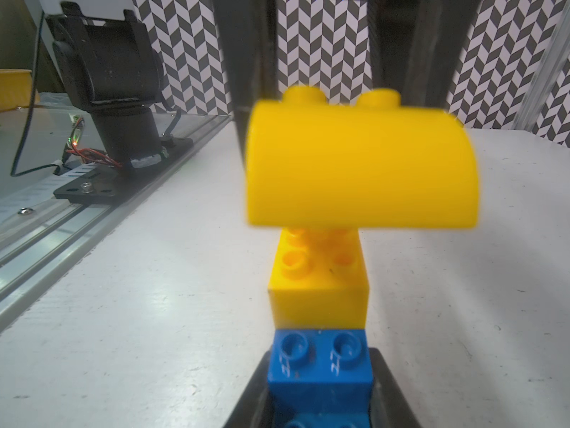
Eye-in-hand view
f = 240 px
camera range gap pixel (554, 92) over pixel (93, 378) = 34.7 cm
camera range gap pixel (189, 231) over pixel (202, 308) = 6.6 cm
camera range gap pixel (558, 297) over pixel (226, 359) = 2.6 cm
pixel (460, 348) camera range = 12.6 cm
est. distance pixel (226, 359) to pixel (93, 378) = 6.3 cm
